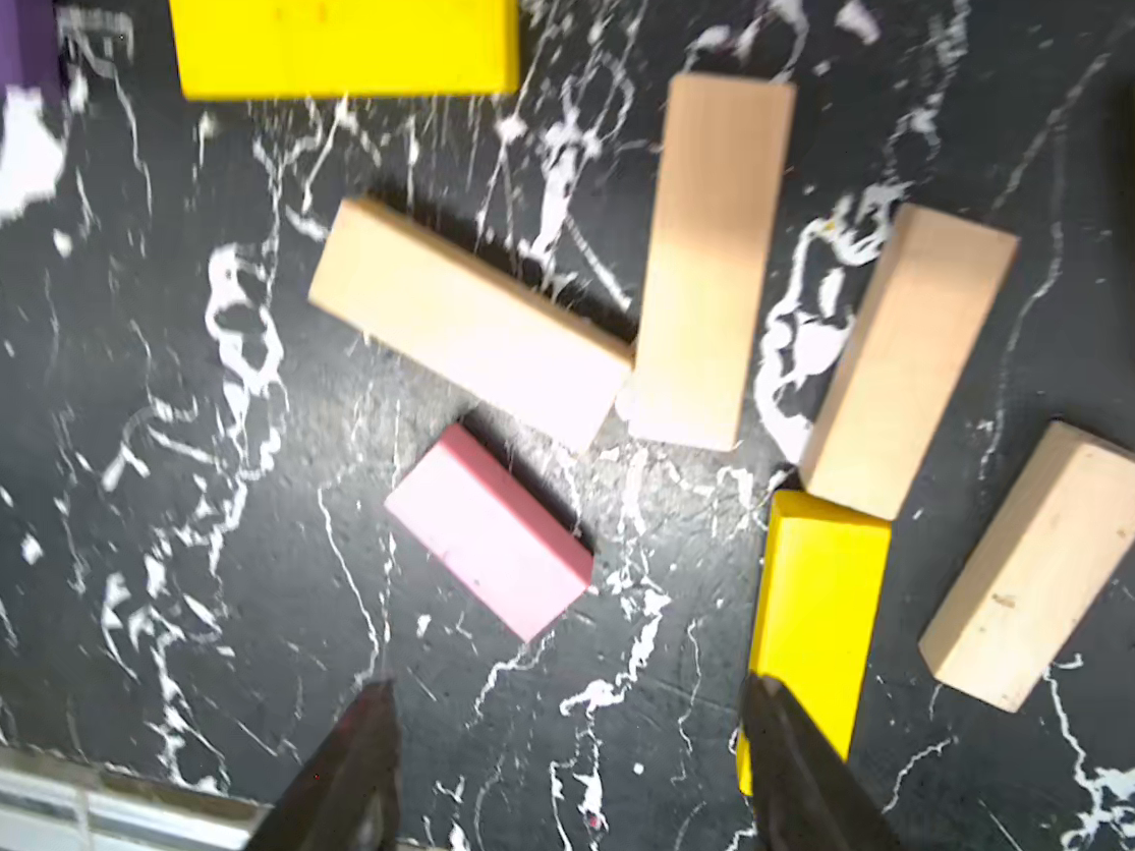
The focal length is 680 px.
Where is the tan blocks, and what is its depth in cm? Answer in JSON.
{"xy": [710, 256], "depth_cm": 17.4}
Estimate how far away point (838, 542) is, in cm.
18.6
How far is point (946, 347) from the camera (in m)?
0.171
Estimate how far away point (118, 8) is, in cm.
19.6
